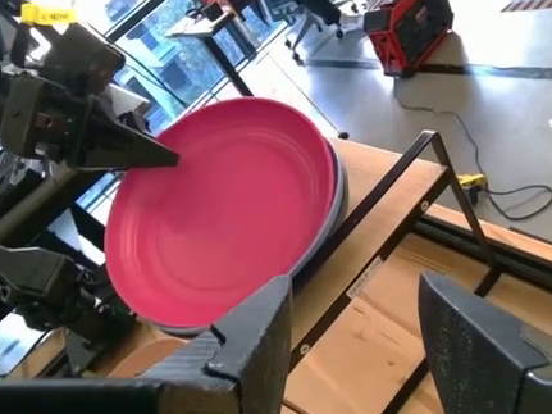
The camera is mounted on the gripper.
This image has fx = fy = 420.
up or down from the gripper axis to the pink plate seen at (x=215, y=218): down
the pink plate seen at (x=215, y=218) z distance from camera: 35.9 centimeters
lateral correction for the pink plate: left
